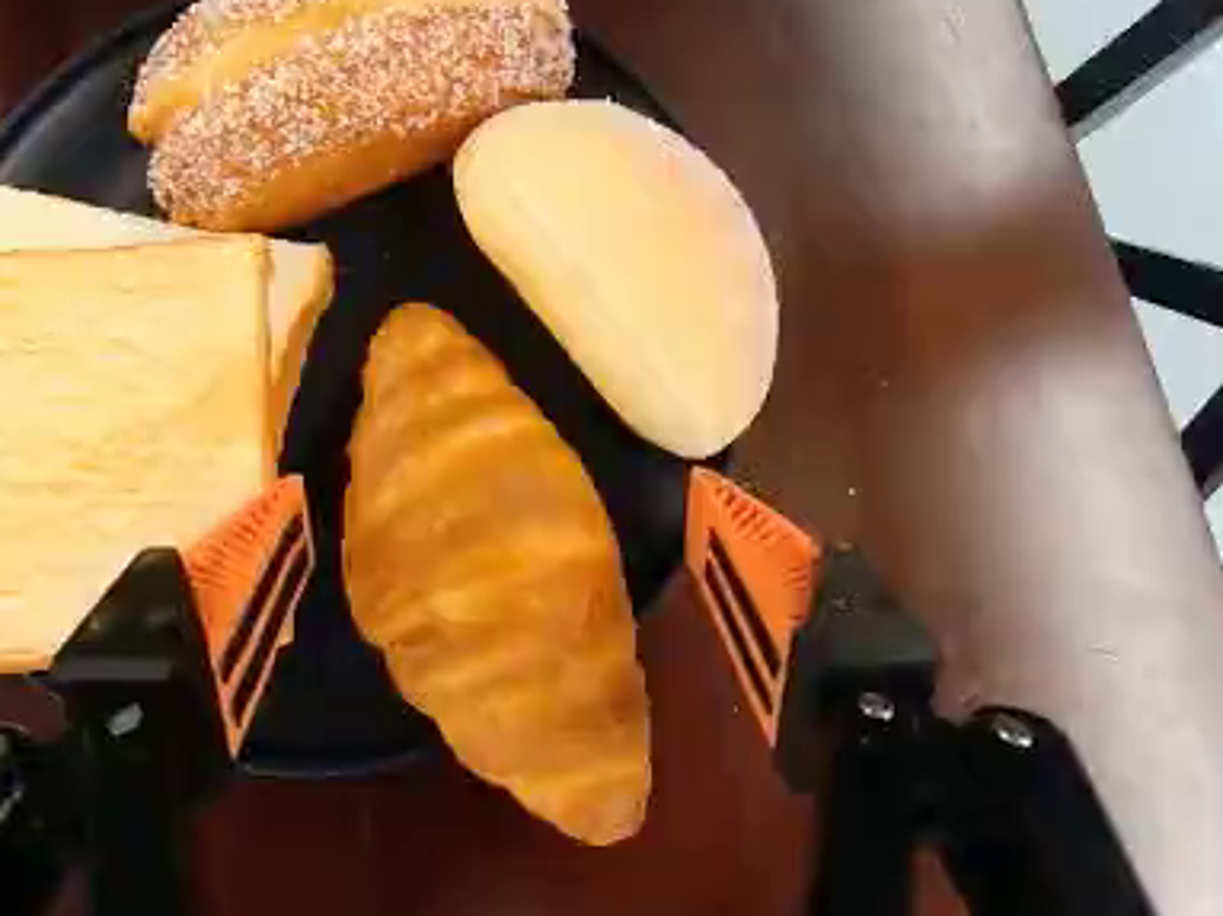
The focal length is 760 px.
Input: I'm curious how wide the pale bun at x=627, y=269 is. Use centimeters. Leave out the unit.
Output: 6.1
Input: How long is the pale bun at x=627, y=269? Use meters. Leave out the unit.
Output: 0.105
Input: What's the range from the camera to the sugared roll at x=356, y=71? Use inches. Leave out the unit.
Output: 8.1
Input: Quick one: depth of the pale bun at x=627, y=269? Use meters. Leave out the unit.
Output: 0.195
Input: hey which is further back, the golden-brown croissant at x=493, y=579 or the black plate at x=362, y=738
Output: black plate
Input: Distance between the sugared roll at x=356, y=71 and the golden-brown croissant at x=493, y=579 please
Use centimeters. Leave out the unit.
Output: 13.8
